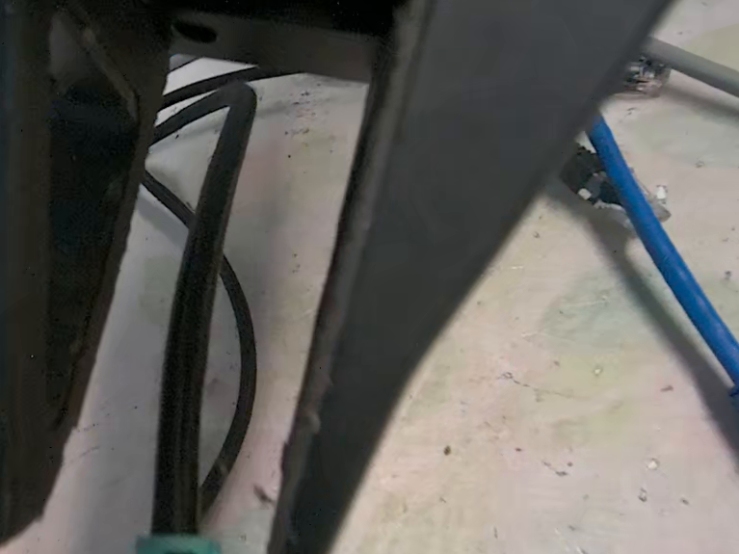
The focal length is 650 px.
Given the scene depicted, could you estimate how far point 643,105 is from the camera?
0.27m

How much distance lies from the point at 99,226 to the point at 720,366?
17.3 cm

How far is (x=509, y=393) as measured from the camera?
0.23 m

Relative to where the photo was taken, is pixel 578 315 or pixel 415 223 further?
pixel 578 315

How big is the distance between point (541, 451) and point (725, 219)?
0.288ft

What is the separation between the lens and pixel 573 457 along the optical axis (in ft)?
0.70

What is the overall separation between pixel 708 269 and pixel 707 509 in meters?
0.07

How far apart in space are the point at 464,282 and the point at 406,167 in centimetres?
1.1

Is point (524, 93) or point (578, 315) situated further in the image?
point (578, 315)

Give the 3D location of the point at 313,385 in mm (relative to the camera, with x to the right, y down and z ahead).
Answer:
(-6, 10, 67)

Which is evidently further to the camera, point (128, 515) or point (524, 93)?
point (128, 515)

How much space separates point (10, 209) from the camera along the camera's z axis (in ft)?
0.20

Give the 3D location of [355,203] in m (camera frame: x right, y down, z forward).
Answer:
(-0.002, -0.006, 0.066)

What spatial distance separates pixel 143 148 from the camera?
0.10m

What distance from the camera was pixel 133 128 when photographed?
101 millimetres

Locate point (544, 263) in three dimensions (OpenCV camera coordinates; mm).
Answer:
(53, -4, 245)

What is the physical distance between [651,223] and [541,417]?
62 mm

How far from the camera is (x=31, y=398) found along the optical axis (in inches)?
2.76

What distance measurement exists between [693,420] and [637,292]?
39 mm

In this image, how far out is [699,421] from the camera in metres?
0.21

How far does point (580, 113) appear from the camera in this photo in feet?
0.20
